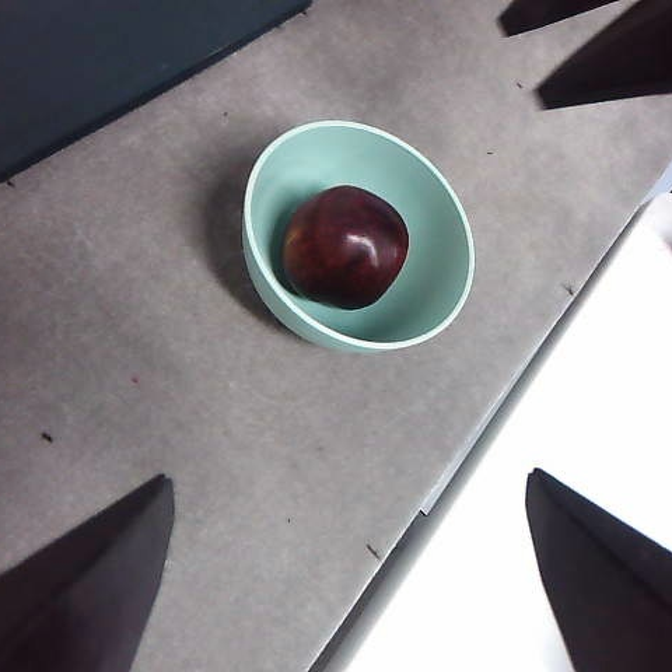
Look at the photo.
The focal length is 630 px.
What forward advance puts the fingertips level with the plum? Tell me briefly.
To be level with the plum, the gripper must still advance 18.6 cm.

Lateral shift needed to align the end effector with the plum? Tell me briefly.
Lining my fingers up with the plum takes a sideways move of 0.4 cm left.

